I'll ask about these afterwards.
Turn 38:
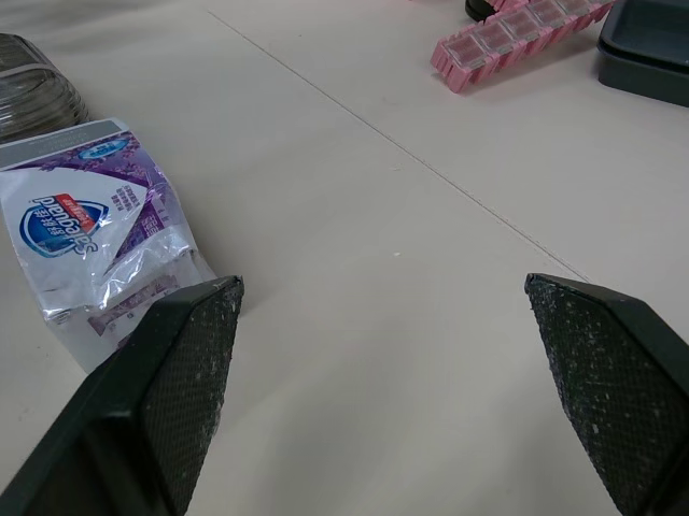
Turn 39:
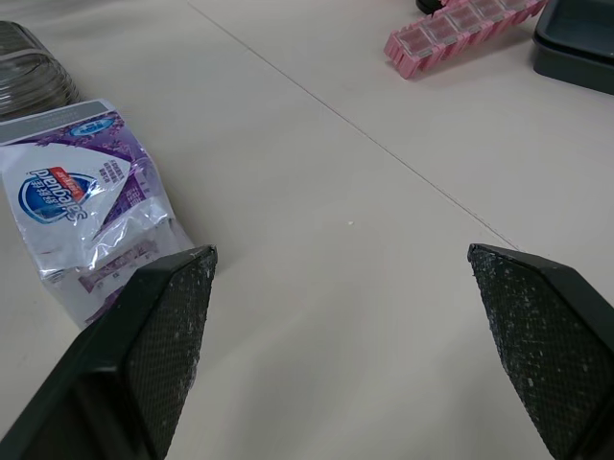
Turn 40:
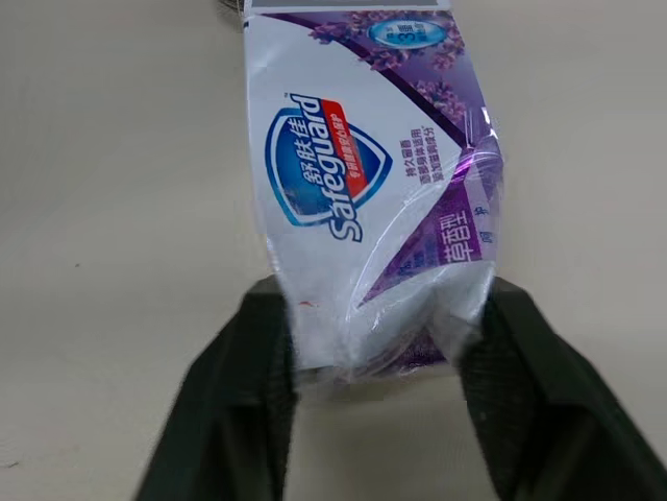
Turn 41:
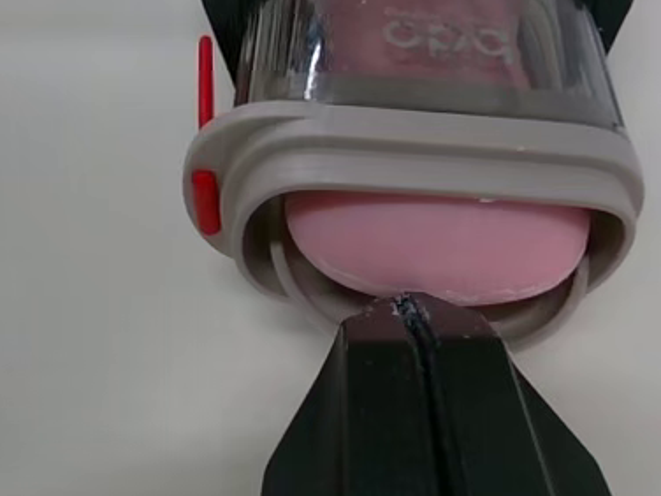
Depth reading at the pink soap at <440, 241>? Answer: 106 millimetres
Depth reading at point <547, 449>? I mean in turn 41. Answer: 64 millimetres
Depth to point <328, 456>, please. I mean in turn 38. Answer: 131 millimetres
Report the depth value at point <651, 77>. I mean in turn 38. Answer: 285 millimetres
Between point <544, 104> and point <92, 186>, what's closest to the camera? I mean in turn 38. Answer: Point <92, 186>
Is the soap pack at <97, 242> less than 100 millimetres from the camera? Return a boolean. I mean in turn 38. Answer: False
